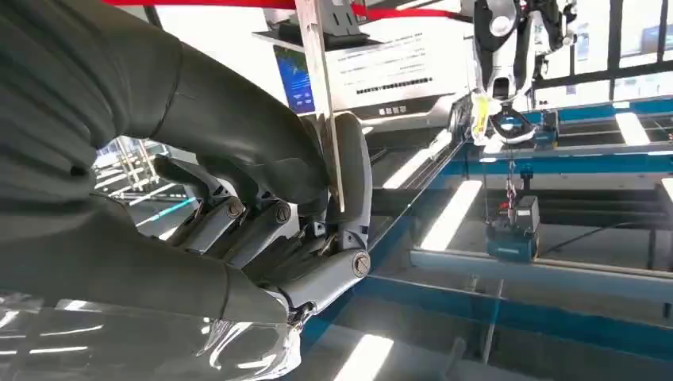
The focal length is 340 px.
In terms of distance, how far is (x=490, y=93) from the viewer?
1784 millimetres

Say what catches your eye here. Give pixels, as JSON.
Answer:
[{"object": "card", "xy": [319, 94]}]

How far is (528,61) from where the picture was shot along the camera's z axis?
68.34 inches
